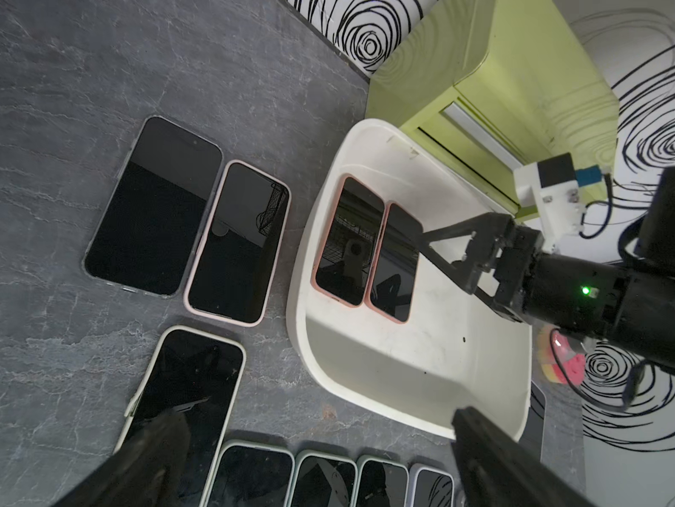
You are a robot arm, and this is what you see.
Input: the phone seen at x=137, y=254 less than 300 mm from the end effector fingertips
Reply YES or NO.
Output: YES
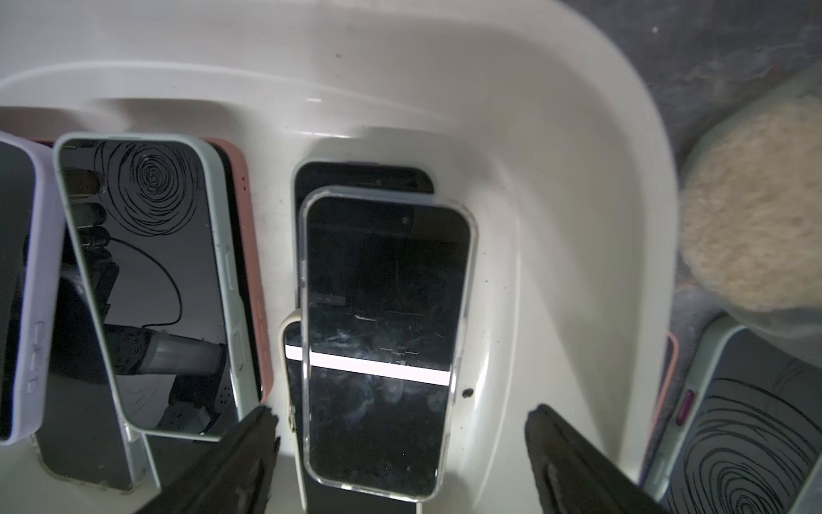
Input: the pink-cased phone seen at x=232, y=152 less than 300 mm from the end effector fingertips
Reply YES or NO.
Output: YES
